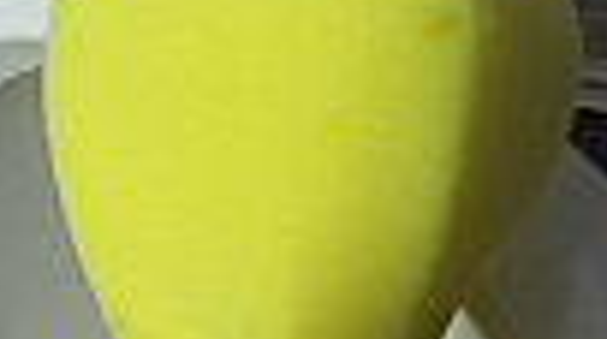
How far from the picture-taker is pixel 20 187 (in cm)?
40.1

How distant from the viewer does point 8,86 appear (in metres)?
0.327

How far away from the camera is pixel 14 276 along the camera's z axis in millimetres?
410

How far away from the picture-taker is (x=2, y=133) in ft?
1.197

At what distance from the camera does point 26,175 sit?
0.402 meters

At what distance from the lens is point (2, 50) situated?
0.275 meters
